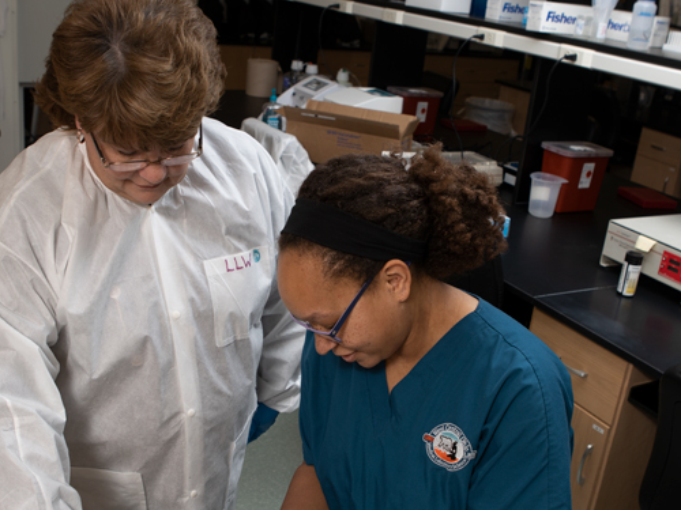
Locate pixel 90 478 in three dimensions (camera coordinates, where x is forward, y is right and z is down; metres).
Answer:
(1.26, -0.41, 0.37)

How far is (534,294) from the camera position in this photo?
2.09m

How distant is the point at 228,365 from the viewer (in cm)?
130

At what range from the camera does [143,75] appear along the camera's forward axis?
0.98 meters

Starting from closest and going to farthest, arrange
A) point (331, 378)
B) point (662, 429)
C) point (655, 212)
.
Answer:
point (331, 378) → point (662, 429) → point (655, 212)

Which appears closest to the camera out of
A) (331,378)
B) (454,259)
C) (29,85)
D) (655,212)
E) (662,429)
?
(454,259)

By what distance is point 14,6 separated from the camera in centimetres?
432

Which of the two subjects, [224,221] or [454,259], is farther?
[224,221]

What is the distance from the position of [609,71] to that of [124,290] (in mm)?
1663

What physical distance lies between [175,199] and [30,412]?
40 centimetres

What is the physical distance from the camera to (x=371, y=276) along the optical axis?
974 millimetres

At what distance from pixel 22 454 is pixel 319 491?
461mm

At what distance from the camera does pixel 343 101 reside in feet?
10.5

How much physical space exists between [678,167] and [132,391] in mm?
4916

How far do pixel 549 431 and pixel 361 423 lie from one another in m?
0.27

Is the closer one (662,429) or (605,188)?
(662,429)

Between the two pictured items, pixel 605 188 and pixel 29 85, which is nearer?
pixel 605 188

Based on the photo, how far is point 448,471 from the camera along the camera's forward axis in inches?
40.3

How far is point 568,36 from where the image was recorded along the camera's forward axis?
96.5 inches

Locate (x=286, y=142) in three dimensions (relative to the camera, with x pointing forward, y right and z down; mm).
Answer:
(2913, -203, -425)

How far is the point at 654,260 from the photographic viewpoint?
7.07 feet

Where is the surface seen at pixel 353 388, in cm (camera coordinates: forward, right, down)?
(112, 2, 20)

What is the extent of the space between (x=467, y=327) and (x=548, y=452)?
19 cm
